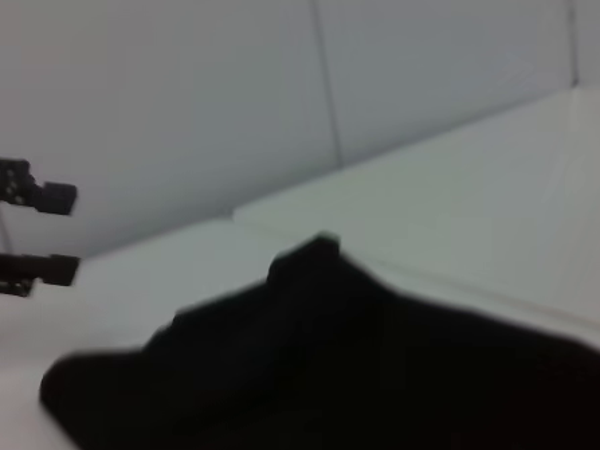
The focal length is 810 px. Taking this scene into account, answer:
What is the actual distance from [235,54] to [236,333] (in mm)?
429

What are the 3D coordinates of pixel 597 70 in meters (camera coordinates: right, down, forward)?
(0.403, -0.209, 1.109)

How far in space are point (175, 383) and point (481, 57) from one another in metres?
0.708

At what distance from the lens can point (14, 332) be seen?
25.09 inches

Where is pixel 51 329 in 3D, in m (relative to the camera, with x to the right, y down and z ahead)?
(-0.191, 0.080, 0.628)

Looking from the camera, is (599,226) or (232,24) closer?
(599,226)

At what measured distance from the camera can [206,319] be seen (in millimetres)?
563

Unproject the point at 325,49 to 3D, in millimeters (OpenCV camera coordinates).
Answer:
(29, -203, 931)

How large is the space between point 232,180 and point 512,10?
0.448 metres

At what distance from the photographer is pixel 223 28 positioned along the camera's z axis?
0.862m

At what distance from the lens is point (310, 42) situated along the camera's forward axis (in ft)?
3.017

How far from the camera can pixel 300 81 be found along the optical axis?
3.026ft

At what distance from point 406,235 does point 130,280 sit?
24.0 centimetres

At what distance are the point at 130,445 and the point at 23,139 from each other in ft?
1.408

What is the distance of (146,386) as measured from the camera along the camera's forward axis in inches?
19.59

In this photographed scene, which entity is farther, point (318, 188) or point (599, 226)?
point (318, 188)

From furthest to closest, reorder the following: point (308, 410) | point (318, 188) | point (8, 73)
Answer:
point (318, 188), point (8, 73), point (308, 410)

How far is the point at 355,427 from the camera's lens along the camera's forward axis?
0.429m

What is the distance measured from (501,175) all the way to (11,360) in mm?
496

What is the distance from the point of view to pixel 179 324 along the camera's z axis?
0.565 meters

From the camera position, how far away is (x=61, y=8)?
30.53 inches

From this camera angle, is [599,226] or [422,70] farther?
[422,70]

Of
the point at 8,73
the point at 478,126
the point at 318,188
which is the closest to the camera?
the point at 8,73
